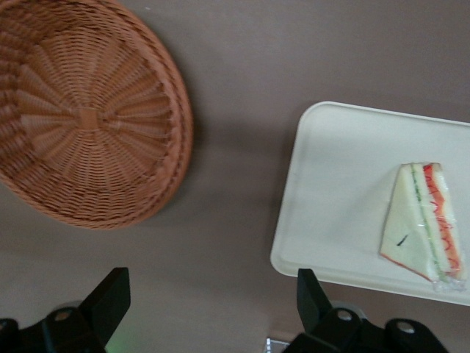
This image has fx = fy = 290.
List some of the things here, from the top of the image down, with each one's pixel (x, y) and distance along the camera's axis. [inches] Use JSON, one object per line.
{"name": "brown wicker basket", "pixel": [96, 118], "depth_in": 15.2}
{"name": "white tray", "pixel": [346, 159], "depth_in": 15.0}
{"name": "clear plastic object", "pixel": [421, 236], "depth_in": 14.3}

